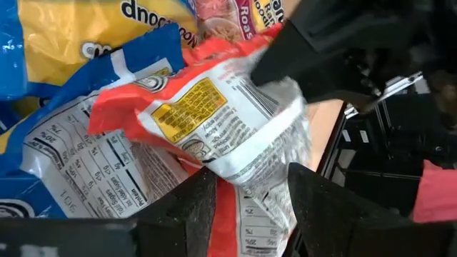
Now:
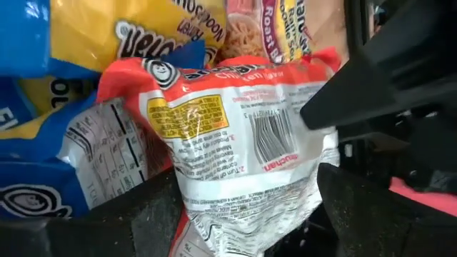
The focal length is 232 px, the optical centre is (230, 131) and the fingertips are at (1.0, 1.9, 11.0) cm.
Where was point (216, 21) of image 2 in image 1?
[186, 29]
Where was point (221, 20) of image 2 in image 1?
[190, 27]
